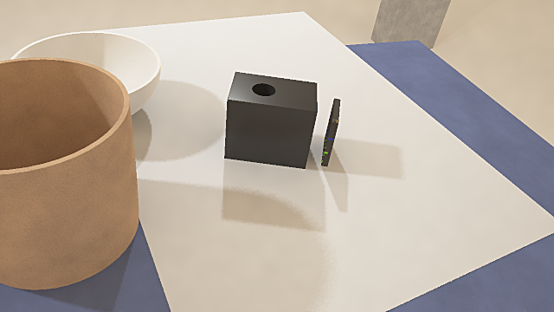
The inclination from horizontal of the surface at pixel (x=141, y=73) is 54°.
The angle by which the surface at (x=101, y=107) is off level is 89°.
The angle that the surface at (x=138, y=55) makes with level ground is 74°.
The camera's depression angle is 40°.
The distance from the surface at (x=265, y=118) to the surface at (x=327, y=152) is 3 inches.
